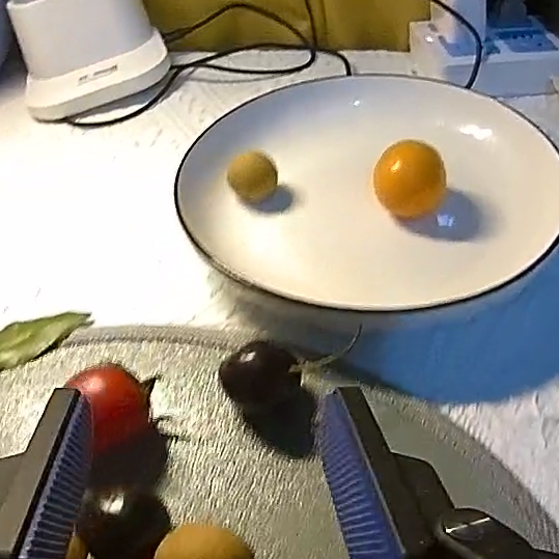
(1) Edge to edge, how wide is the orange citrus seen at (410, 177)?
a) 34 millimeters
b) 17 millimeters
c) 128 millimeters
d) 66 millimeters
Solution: a
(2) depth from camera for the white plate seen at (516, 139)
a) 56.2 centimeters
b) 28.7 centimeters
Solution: b
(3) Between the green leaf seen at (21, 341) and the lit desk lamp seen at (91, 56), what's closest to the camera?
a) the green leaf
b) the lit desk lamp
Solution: a
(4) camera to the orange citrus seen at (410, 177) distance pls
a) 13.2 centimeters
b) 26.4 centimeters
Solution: b
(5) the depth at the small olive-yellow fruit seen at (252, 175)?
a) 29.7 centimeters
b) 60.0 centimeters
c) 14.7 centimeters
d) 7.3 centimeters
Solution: a
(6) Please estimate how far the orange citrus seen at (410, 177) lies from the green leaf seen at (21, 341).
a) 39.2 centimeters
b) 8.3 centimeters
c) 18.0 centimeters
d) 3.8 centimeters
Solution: c
